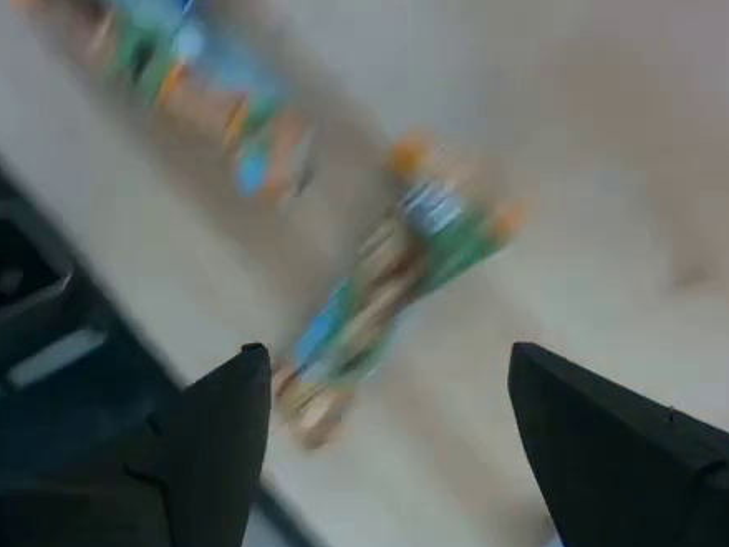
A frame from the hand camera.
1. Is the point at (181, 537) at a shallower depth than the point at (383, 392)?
Yes.
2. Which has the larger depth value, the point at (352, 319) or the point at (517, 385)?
point at (352, 319)
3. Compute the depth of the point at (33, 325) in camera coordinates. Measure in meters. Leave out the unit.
0.216
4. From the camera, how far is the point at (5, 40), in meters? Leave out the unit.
0.210
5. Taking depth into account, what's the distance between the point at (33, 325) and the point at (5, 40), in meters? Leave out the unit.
0.114
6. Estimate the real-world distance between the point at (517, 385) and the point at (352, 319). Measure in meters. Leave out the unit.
0.070
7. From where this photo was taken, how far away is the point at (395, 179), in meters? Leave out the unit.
0.169
